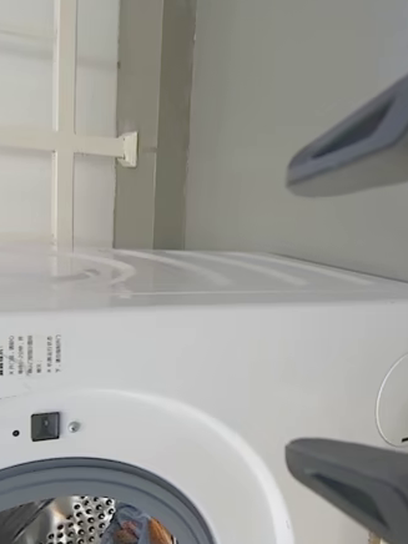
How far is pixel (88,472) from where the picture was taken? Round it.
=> About 18 in.
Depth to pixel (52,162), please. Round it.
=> It's roughly 48 in from the lens.
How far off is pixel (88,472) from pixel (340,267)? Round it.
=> approx 19 in
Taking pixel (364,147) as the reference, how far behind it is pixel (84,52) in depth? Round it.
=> The gap is 49 in.
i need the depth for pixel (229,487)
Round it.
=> 21 in or so.
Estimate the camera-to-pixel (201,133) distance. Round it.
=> Close to 47 in.
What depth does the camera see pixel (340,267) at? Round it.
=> 33 in from the camera.
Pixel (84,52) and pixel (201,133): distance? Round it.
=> They're about 13 in apart.
